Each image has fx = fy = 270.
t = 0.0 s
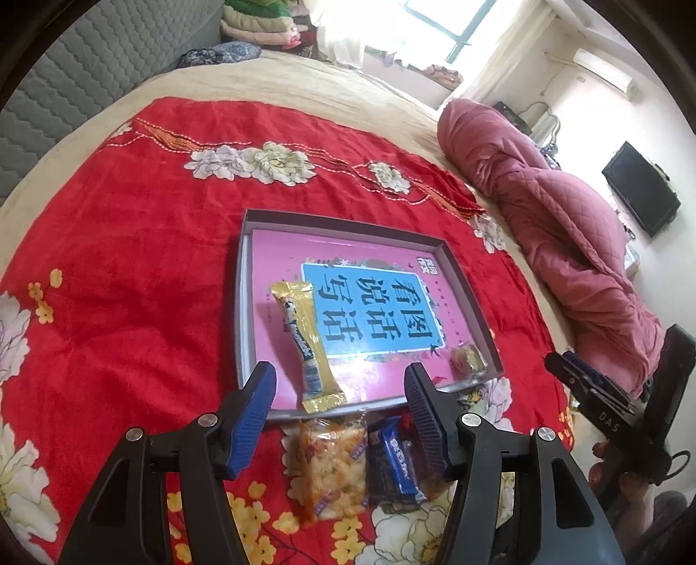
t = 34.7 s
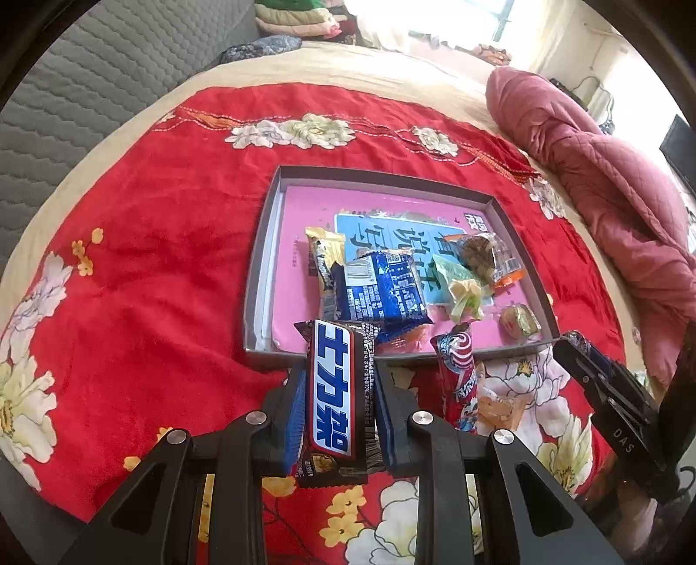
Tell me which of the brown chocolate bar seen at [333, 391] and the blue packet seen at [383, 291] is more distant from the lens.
blue packet
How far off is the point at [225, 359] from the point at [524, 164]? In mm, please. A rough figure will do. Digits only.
623
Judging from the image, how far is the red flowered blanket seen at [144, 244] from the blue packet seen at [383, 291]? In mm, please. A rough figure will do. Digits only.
245
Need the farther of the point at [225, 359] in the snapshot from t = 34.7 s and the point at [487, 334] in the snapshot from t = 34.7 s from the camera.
point at [487, 334] in the snapshot from t = 34.7 s
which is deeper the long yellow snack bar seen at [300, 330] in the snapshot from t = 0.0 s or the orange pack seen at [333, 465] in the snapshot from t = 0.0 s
long yellow snack bar
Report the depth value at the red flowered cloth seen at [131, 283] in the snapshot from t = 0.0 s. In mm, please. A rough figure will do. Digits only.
197
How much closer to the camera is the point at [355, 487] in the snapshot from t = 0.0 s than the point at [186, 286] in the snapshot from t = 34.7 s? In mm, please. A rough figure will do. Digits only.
51
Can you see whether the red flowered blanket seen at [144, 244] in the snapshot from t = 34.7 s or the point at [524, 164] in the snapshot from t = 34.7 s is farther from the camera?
point at [524, 164] in the snapshot from t = 34.7 s
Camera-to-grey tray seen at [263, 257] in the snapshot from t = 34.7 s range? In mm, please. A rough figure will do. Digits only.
231
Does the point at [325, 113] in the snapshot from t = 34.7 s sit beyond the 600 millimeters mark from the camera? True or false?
false
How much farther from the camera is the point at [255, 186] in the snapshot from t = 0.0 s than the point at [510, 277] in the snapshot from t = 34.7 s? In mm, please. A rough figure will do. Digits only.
91
